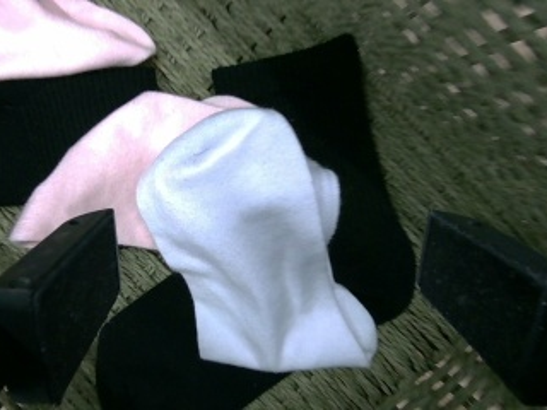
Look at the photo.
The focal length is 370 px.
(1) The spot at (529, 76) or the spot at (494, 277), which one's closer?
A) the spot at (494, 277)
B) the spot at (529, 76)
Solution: A
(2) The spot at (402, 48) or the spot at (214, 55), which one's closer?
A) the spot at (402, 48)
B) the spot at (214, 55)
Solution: A
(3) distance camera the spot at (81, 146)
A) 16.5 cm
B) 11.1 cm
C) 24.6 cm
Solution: A
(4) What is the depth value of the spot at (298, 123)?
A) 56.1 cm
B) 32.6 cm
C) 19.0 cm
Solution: C
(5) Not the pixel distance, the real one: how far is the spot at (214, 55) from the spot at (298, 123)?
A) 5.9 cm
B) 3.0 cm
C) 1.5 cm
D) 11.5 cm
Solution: A
